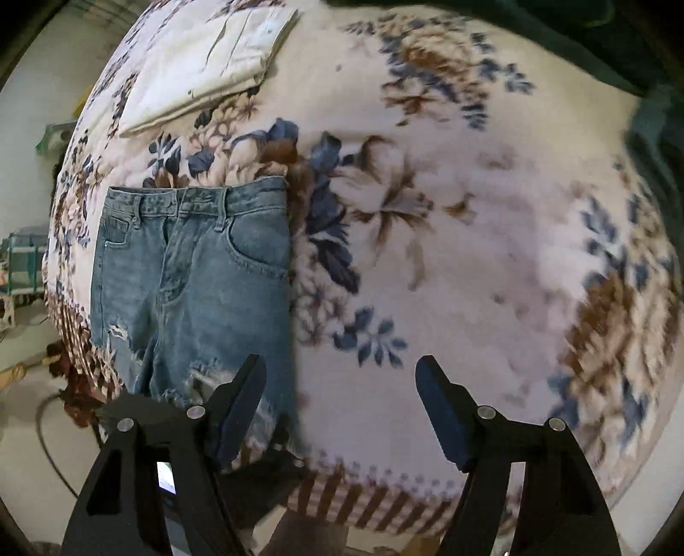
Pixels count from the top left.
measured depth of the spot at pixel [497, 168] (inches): 5.8
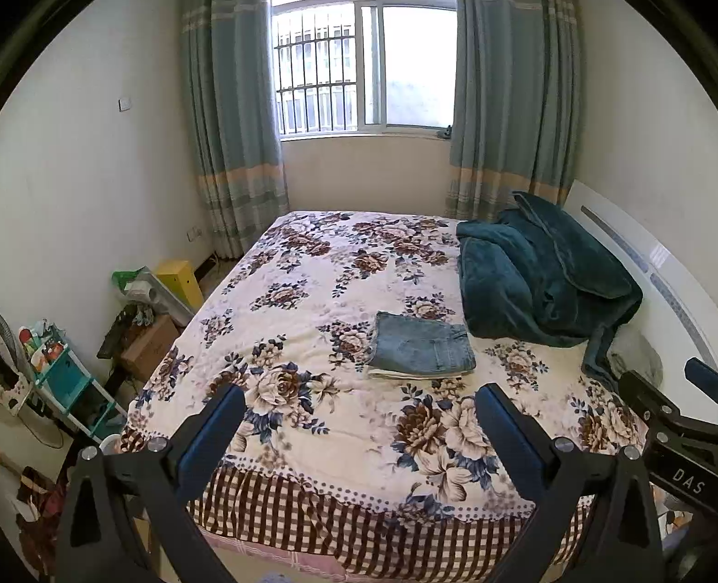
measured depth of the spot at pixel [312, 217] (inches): 71.7
